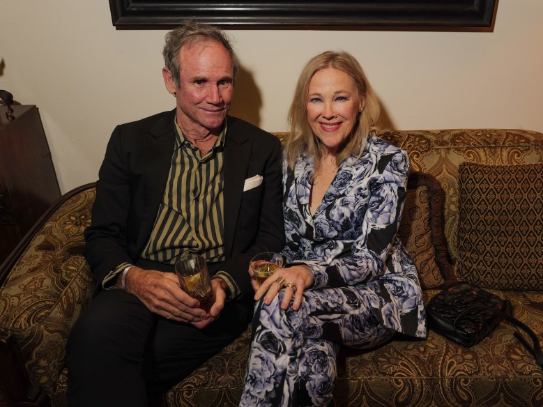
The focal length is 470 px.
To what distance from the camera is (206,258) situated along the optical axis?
5.82 ft

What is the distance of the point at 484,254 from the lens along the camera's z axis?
1.92m

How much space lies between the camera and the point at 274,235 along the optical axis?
1.83 m

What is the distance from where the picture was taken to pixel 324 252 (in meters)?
1.75

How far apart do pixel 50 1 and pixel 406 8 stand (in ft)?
5.01

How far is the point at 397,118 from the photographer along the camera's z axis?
7.47 feet

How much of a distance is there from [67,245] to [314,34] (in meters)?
1.36

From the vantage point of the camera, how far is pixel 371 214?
1.63 metres

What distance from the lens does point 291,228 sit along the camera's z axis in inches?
72.9

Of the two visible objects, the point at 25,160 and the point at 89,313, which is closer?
the point at 89,313

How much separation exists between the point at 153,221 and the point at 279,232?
0.48 meters

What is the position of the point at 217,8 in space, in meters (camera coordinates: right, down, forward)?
(-0.23, -0.84, 2.02)

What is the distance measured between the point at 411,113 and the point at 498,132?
395mm

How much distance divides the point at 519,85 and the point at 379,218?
118 centimetres

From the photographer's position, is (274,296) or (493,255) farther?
(493,255)

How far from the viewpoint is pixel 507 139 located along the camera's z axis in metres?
2.08

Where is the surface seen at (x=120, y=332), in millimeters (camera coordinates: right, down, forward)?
(-463, 395, 1457)

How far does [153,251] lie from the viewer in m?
1.76

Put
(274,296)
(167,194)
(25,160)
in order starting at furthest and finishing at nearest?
(25,160), (167,194), (274,296)

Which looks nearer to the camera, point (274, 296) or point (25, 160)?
point (274, 296)

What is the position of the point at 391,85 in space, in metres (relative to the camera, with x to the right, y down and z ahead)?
(0.56, -0.55, 2.20)

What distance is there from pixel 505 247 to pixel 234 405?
1224 millimetres

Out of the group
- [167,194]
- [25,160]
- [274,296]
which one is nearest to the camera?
[274,296]
